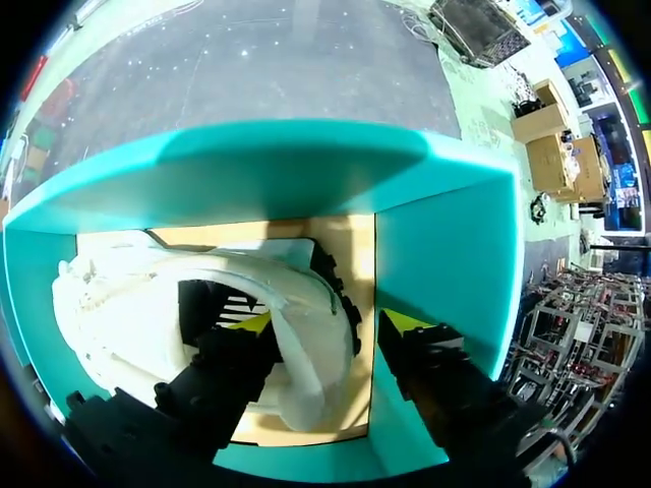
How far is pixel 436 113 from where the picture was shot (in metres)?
0.203

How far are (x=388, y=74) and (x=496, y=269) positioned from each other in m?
0.234

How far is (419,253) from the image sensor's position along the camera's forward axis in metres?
0.116

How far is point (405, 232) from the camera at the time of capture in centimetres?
13.1

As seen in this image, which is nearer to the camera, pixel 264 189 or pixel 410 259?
pixel 264 189

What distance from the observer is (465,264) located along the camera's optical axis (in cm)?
7.9

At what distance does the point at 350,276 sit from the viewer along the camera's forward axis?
179mm

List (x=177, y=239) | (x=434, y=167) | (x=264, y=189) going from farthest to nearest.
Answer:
(x=177, y=239) → (x=264, y=189) → (x=434, y=167)

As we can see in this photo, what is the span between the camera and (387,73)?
190mm

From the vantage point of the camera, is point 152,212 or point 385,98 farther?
point 385,98

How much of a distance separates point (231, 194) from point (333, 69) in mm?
193

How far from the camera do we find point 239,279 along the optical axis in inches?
3.17

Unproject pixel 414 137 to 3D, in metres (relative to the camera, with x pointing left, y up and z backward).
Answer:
(-0.019, 0.022, -0.043)

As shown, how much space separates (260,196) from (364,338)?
0.535 ft

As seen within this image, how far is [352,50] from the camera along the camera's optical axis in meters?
0.182

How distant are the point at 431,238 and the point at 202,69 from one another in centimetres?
26.7

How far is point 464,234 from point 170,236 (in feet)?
0.679

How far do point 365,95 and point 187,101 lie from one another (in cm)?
18.3

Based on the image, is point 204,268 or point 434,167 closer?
point 434,167

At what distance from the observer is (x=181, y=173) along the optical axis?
0.145 ft

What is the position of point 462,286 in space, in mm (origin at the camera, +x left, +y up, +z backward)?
(-58, -23, -80)

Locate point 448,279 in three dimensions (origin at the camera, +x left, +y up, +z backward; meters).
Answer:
(-0.056, -0.022, -0.090)

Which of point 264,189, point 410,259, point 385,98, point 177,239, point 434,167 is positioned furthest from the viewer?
point 385,98
